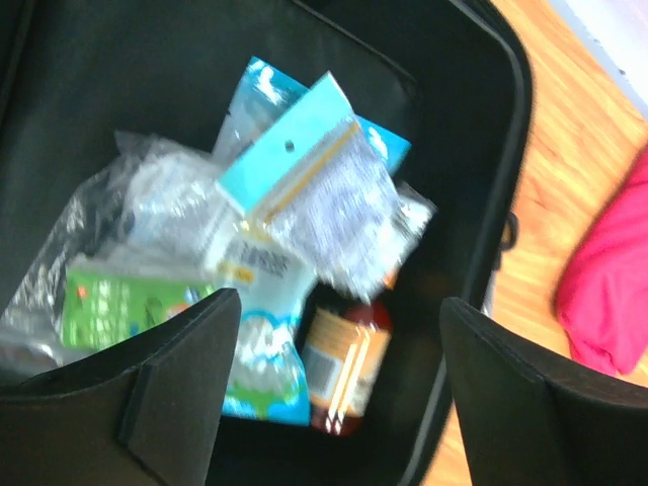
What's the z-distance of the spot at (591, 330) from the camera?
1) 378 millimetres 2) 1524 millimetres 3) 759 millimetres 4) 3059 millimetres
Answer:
1) 378 millimetres
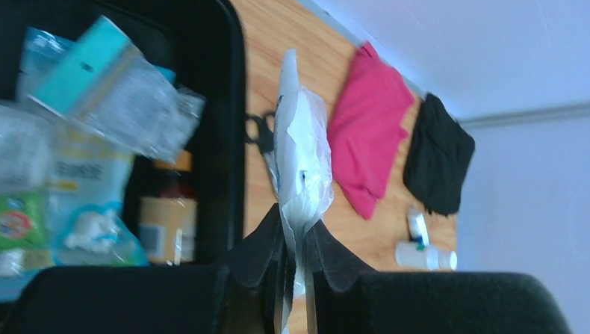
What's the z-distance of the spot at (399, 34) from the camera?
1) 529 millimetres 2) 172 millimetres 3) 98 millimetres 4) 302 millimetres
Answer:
1) 529 millimetres
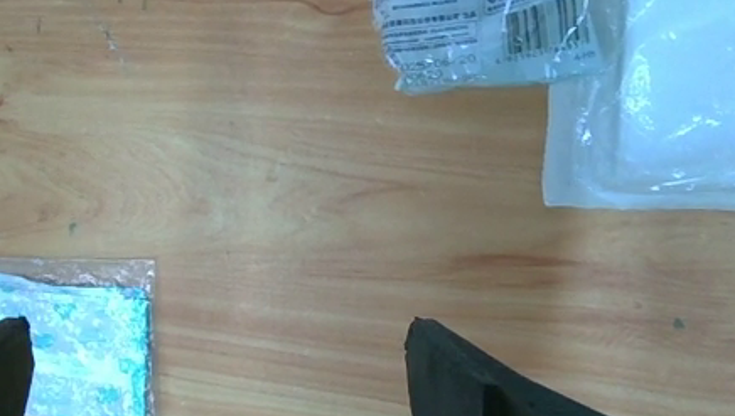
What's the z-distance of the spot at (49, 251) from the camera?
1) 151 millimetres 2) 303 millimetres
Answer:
2) 303 millimetres
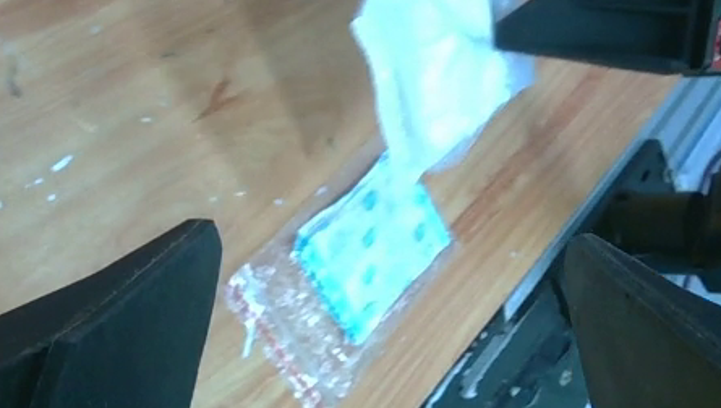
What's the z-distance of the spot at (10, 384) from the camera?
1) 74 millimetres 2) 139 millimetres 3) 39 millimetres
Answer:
1) 74 millimetres
